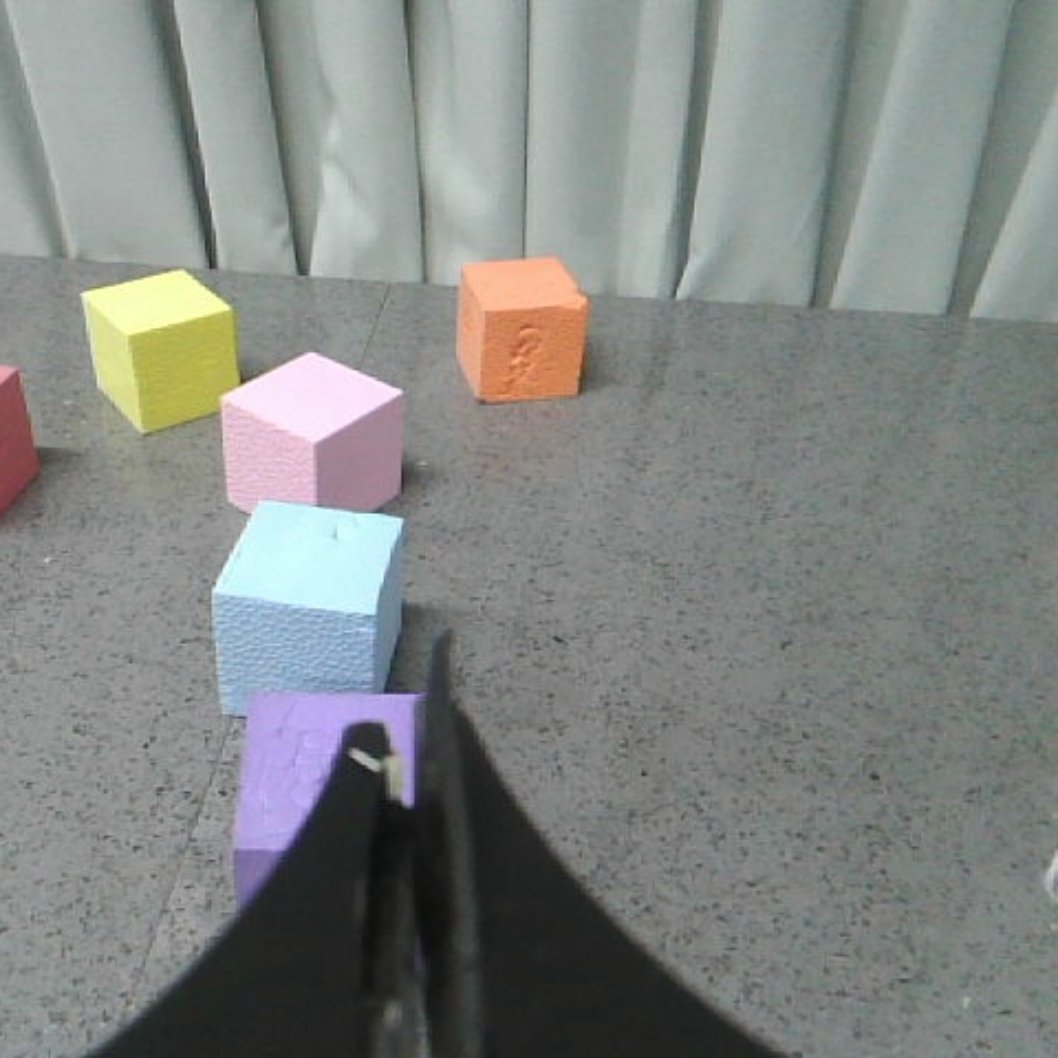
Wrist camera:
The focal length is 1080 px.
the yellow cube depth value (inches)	22.0
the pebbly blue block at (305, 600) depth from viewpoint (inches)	15.1
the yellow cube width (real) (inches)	3.1
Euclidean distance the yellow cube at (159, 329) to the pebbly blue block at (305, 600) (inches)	9.1
